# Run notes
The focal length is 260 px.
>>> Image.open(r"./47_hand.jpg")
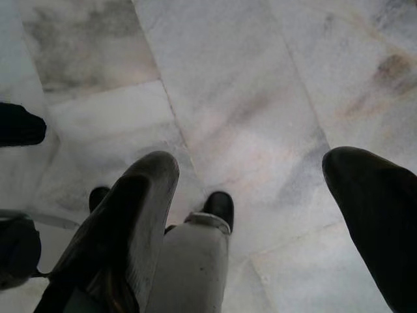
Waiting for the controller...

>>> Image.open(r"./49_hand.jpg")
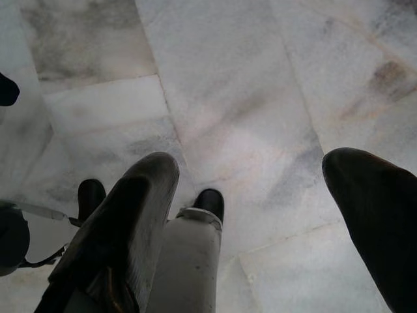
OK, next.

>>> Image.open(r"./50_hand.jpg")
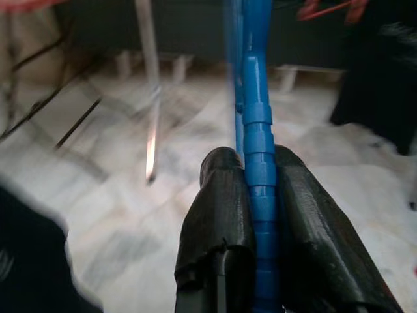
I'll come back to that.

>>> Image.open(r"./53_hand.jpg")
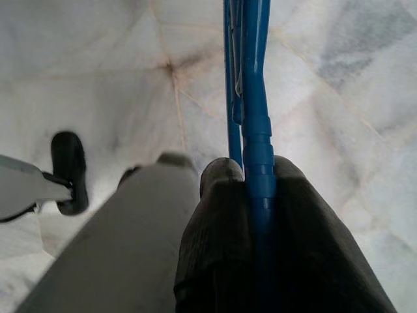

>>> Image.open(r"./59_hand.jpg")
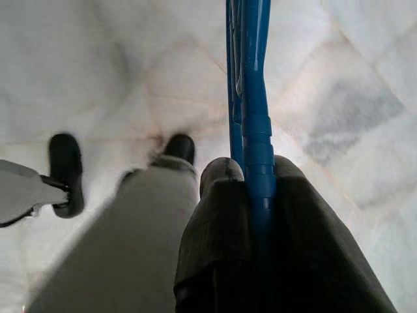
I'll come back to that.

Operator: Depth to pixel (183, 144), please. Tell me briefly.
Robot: The camera is 570 mm from pixel (183, 144).
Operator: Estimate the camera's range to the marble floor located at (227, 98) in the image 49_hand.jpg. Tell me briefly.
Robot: Approximately 642 mm.
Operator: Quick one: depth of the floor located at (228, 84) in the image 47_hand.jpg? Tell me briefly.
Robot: That's 645 mm.
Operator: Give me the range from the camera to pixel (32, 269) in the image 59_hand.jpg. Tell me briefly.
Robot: Close to 628 mm.
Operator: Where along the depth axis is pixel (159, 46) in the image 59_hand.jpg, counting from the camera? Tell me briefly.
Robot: Approximately 557 mm.
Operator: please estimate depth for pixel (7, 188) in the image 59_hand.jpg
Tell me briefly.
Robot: Roughly 363 mm.
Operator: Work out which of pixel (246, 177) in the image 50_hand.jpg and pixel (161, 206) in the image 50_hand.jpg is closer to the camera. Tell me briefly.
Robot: The closer one is pixel (246, 177) in the image 50_hand.jpg.
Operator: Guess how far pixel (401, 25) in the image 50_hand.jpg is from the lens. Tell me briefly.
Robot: It's about 874 mm away.
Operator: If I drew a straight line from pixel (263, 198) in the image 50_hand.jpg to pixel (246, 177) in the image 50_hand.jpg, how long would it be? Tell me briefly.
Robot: Around 8 mm, point to point.
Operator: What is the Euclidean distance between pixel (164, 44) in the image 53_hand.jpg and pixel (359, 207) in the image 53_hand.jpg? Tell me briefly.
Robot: Just about 608 mm.
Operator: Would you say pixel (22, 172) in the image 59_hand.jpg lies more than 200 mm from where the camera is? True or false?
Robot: True.
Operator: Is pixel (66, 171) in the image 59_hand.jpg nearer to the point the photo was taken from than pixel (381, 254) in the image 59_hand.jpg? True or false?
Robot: True.
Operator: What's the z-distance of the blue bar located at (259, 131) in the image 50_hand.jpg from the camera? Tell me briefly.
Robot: It's 80 mm away.
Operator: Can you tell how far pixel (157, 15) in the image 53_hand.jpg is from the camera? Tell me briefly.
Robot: I'd say 565 mm.
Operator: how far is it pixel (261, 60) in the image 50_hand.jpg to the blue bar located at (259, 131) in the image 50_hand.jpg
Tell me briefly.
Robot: Somewhere around 30 mm.
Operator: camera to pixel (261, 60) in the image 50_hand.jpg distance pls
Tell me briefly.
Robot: Approximately 94 mm.
